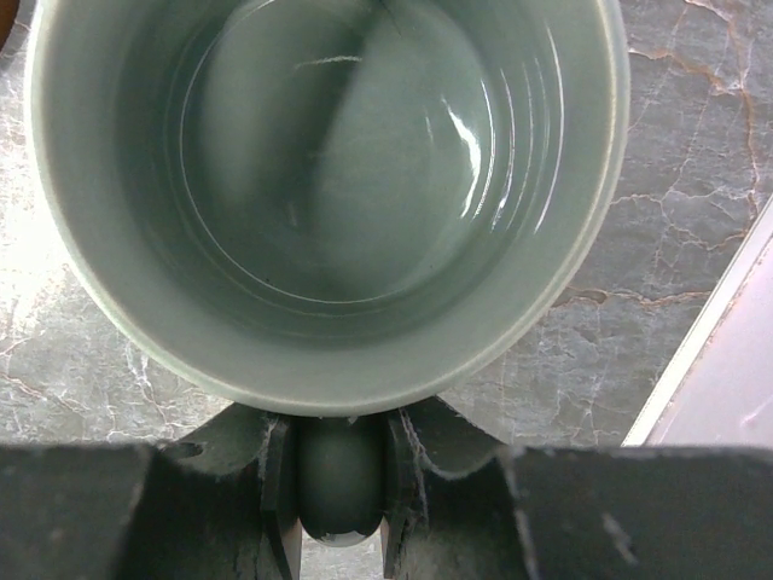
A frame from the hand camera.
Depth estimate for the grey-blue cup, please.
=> Depth: 16cm.
